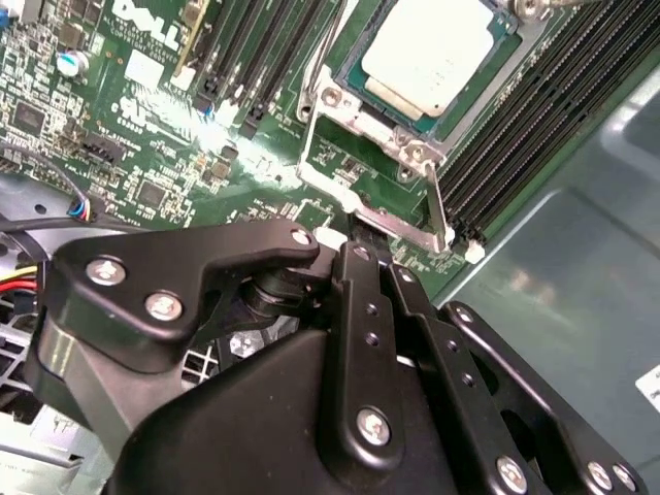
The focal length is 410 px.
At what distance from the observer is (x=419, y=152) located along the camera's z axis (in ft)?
0.613

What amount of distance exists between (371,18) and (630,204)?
0.415ft

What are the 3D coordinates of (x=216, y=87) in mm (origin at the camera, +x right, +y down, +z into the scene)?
(-45, -62, 161)

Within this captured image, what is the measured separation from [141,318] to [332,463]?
0.038 m

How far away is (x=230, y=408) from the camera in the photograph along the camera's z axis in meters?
0.063

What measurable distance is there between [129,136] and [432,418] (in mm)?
172

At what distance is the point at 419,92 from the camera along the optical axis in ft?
0.557

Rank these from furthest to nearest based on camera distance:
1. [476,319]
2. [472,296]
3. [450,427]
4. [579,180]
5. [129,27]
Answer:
1. [472,296]
2. [579,180]
3. [129,27]
4. [476,319]
5. [450,427]

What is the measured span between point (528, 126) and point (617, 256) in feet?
0.223

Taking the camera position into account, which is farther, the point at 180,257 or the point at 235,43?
the point at 235,43

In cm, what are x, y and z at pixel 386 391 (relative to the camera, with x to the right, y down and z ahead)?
(1.0, 2.6, 7.3)

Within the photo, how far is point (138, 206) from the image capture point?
202 mm

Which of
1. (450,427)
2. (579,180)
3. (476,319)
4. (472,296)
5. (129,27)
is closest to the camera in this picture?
(450,427)

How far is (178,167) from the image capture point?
19.2 centimetres

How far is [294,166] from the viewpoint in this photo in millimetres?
194

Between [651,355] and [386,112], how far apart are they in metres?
0.131

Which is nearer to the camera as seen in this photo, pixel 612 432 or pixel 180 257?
pixel 180 257

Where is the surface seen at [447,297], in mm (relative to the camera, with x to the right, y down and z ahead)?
(67, 30, 232)

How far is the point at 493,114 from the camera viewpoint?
0.184m

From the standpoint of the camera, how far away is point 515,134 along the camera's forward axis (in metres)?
0.187

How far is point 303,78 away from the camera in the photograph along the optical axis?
0.172 m

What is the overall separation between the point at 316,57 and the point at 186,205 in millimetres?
94

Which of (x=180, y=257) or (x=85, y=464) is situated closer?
(x=180, y=257)
